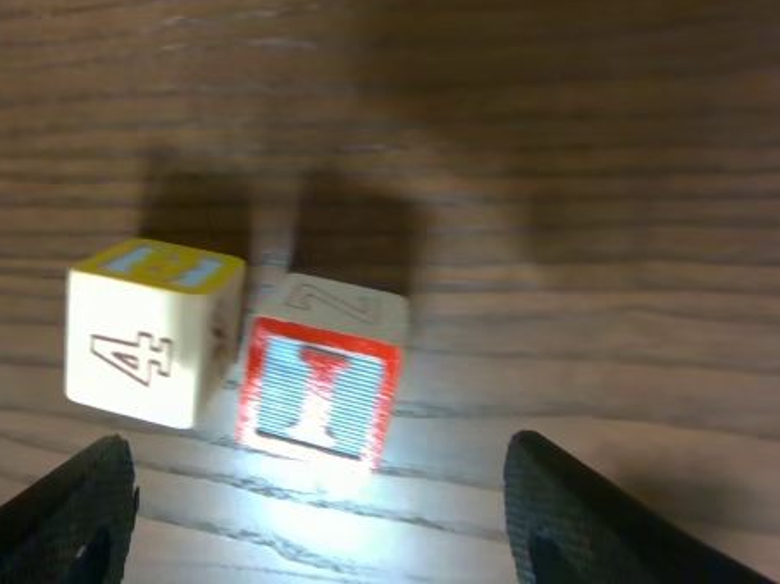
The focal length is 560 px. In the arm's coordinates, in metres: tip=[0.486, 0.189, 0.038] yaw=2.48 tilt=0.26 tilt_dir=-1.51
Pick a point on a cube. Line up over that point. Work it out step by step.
Cube: pixel (154, 292)
Spot straight below the gripper: (326, 428)
Offset right in the image ≈ -0.034 m
Offset up in the image ≈ 0.026 m
Image right, in the arm's axes = (cos(yaw), sin(yaw)) = (cos(2.48), sin(2.48)) = (-0.789, 0.614)
Image up, in the arm's axes = (-sin(yaw), cos(yaw)) = (-0.614, -0.789)
Move = offset right × image right + offset up × image up = -0.034 × (-0.789, 0.614) + 0.026 × (-0.614, -0.789) = (0.011, -0.041) m
Target = tip + move = (0.486, 0.189) + (0.011, -0.041) = (0.497, 0.148) m
Length of the move = √(0.011² + (-0.041)²) = 0.042 m
Lined up before the move (within 0.02 m)? 0.042 ≥ 0.02, so no
